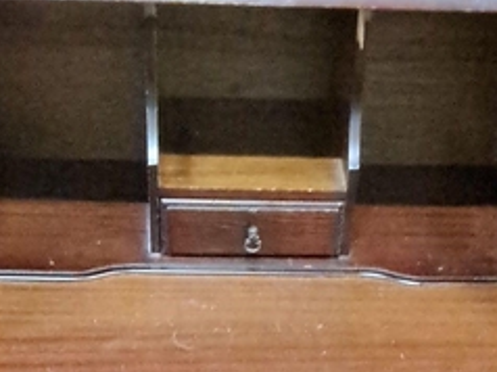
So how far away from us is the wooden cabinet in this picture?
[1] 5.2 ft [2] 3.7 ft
[1]
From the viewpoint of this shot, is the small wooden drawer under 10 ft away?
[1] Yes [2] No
[1]
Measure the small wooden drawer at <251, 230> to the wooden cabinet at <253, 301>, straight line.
0.2 ft
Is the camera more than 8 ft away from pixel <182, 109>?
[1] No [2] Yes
[1]
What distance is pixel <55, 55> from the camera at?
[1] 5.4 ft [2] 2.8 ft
[1]
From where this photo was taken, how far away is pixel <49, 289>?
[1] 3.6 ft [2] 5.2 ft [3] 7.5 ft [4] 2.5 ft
[2]
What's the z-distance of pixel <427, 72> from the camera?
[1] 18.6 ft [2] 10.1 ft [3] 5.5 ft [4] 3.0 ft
[3]
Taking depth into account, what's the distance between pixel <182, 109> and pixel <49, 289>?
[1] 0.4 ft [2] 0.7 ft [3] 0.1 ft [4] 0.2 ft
[2]
